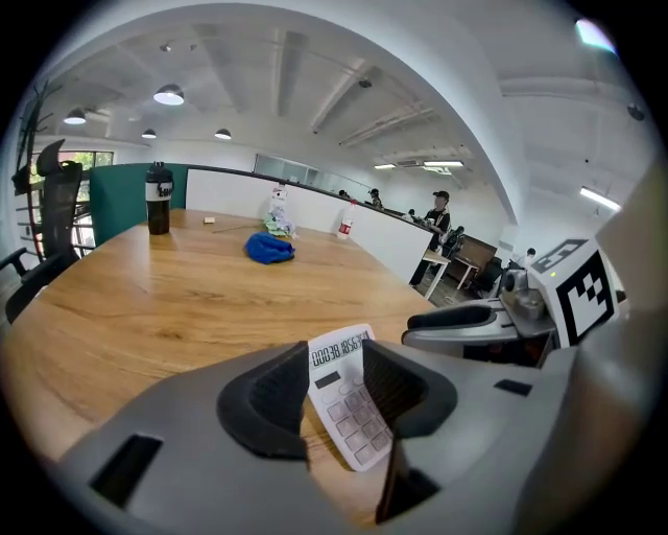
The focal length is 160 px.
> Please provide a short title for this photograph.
Robotic Workspace in a Bright Office
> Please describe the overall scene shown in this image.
A wide-angle view from a gripper shows a calculator held between dark, padded jaws above a wooden table. A dark tumbler, a crumpled blue item and a bottle with a red label stand or lie on the table. Beyond a low partition, people are visible in a white office with ceiling lamps.
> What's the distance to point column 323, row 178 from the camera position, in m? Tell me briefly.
About 5.274 meters from the camera.
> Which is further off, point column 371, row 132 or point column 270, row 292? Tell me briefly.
Looks like point column 371, row 132.
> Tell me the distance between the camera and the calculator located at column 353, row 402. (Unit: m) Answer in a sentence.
It's 0.131 meters away.
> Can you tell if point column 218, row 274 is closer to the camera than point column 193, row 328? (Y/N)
N
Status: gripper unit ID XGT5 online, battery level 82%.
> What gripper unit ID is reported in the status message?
XGT5
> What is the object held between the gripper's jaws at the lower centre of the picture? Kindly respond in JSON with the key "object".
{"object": "calculator"}
